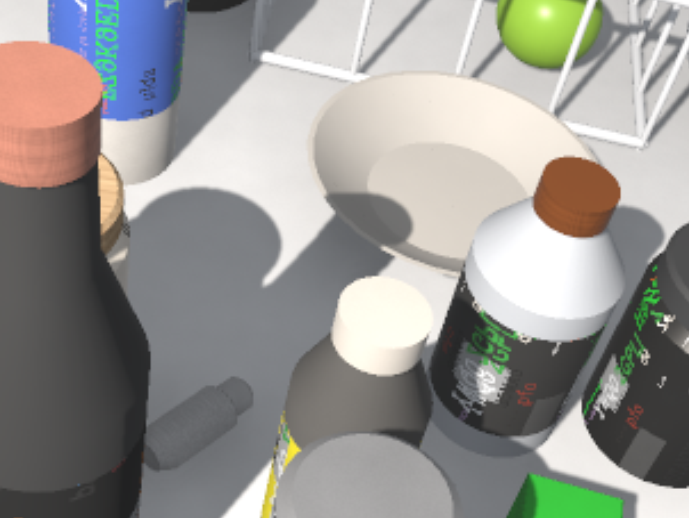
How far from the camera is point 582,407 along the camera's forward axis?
53.1 centimetres

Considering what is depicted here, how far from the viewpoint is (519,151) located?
64.8cm

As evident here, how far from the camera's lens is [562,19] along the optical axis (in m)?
0.681

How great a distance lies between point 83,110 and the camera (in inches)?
10.55

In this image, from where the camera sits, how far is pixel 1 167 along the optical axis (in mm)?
270

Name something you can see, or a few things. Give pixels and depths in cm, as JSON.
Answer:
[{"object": "bottle", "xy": [528, 313], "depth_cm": 45.1}, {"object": "plug", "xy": [195, 423], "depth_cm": 47.5}]

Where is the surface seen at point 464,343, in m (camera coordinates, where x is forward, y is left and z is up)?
(0.482, -0.048, -0.034)

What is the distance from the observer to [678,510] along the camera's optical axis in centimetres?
50.9

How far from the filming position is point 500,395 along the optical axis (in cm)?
48.4

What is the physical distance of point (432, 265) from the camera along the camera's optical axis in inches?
21.85

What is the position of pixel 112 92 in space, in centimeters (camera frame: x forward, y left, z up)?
(55.0, 10.3, 7.3)
